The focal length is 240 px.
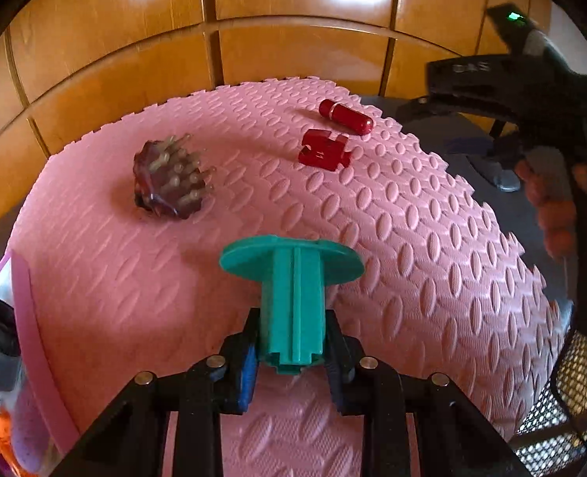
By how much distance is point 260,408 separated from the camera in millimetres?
97

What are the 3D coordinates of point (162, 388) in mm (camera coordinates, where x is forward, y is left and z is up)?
(62, 45, -51)

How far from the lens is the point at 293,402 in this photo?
100mm

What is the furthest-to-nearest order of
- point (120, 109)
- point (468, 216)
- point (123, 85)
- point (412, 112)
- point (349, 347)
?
1. point (120, 109)
2. point (123, 85)
3. point (468, 216)
4. point (412, 112)
5. point (349, 347)

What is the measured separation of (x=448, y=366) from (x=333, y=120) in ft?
0.914

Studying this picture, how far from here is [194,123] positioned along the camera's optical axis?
272 mm

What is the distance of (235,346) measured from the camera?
8.4 cm

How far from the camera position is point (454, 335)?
0.397ft

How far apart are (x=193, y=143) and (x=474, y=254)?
0.984ft

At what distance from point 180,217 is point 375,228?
147 mm

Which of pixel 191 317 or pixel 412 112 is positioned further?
pixel 412 112

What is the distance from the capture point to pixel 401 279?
0.147m

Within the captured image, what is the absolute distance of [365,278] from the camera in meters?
0.147

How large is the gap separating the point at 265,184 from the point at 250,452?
0.188 meters

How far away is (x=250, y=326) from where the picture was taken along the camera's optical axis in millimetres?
98

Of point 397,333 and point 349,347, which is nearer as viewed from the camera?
point 349,347

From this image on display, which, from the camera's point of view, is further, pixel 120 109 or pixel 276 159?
pixel 120 109

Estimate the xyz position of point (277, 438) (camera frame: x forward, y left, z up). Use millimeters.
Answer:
(88, 7, -97)

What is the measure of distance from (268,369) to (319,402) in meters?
0.032

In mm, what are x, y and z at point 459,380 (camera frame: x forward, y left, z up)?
(102, -103, -85)

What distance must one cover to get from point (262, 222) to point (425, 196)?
152mm

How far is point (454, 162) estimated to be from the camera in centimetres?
26.8

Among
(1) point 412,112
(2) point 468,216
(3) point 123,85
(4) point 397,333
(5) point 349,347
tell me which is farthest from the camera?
(3) point 123,85
